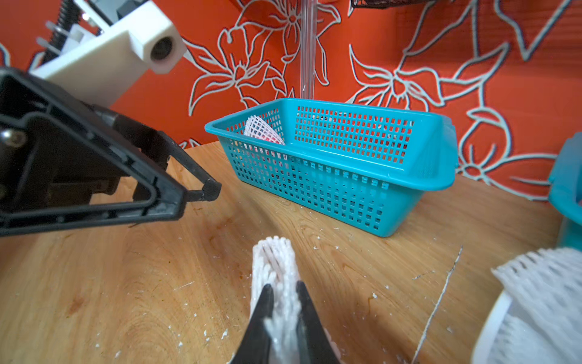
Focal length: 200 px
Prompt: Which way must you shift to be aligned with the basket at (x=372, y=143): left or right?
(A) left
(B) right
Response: (B)

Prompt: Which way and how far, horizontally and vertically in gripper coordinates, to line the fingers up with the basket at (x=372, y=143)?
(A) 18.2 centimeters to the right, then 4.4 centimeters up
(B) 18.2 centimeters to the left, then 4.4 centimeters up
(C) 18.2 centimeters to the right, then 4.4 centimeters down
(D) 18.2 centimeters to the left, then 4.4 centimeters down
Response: (C)

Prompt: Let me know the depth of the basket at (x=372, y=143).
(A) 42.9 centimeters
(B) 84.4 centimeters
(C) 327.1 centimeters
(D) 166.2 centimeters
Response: (A)

